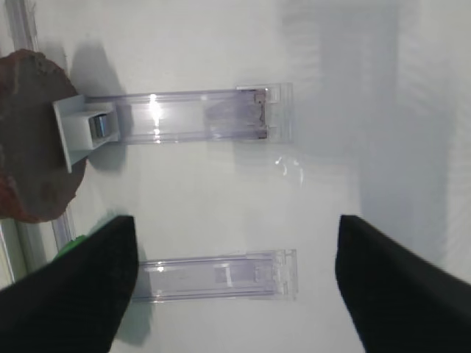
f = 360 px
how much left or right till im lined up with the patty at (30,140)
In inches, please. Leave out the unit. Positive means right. -4.0
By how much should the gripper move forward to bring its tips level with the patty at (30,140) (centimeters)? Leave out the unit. 6.6
